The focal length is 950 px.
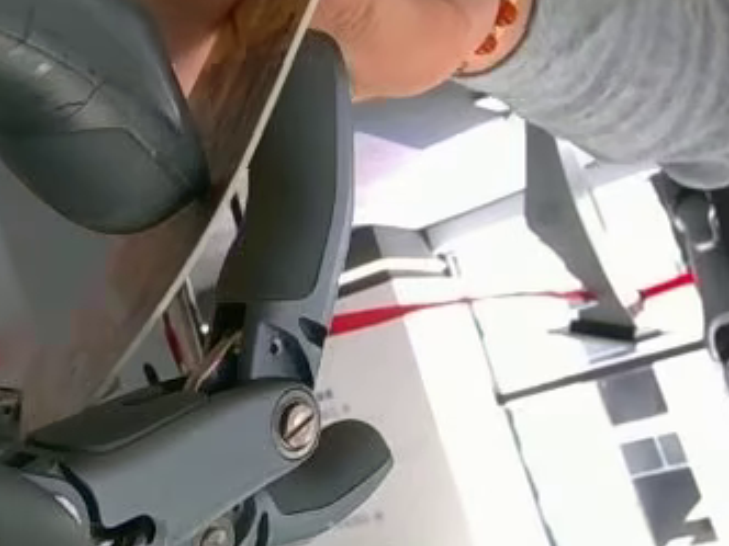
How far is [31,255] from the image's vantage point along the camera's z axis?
1.03m

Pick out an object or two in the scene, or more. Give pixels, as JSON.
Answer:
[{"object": "thin card", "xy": [231, 139]}]

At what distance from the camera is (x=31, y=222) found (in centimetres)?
104.5

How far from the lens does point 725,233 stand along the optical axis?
1.99 m

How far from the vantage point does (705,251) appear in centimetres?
202.9
